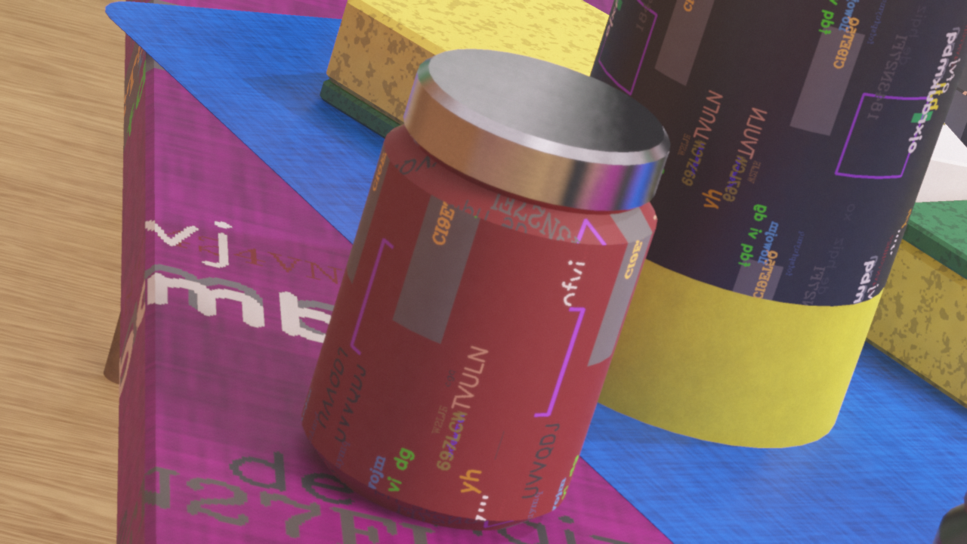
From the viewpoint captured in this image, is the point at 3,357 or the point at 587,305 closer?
the point at 587,305

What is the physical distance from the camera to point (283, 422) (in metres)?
0.84

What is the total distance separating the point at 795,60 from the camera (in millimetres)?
864

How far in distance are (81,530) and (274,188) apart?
59.23 inches

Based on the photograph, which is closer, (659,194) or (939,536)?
(939,536)

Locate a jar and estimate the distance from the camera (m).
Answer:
(486, 290), 0.785 m

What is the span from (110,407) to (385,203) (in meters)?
1.87

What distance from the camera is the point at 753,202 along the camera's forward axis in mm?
877

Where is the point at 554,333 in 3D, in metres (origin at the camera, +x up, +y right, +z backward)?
(-0.013, 0.015, -0.792)

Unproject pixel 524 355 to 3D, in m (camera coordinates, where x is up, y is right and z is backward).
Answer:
(-0.018, 0.009, -0.792)

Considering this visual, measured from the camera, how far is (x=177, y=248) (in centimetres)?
91.7

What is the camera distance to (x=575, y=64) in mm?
1041

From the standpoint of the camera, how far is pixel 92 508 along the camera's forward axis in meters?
2.48

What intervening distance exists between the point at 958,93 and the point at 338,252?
0.28 meters

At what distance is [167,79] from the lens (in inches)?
40.50

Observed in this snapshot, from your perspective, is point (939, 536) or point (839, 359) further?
point (839, 359)

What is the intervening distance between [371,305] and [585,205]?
0.178 ft

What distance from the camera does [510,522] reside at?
813 millimetres
